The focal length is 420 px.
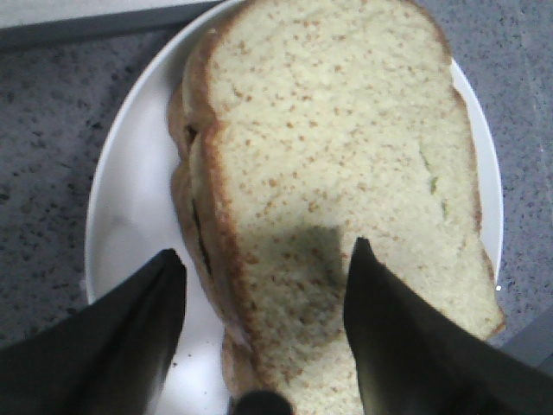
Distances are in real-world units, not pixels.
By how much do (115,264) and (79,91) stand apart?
5.5 cm

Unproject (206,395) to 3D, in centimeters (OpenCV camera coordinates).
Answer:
(-2.5, 7.3, 15.1)

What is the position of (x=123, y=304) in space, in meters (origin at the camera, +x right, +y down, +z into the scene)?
(-0.031, 0.023, 0.085)

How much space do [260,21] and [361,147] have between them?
0.050m

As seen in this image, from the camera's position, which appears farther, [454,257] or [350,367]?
[454,257]

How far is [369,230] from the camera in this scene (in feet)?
0.461

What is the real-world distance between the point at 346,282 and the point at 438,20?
14.6 centimetres

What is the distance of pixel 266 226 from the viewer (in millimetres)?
123

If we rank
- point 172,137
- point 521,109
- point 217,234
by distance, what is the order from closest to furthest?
1. point 217,234
2. point 172,137
3. point 521,109

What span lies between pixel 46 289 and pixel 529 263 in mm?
249

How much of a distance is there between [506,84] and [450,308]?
14.2 centimetres

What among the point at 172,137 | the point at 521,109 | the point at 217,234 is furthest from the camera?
the point at 521,109

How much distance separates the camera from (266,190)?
0.403ft

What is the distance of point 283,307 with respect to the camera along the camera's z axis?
4.97 inches

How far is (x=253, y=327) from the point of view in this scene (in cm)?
12.2

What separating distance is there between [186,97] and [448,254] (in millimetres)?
109

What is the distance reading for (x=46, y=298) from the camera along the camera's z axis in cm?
13.0

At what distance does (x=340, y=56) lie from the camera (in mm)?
134

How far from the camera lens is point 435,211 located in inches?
6.07

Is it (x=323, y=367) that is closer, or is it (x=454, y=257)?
(x=323, y=367)

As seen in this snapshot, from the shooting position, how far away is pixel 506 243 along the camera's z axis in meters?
0.240

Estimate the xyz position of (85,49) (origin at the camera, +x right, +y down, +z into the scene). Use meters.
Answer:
(-0.060, -0.044, 0.134)
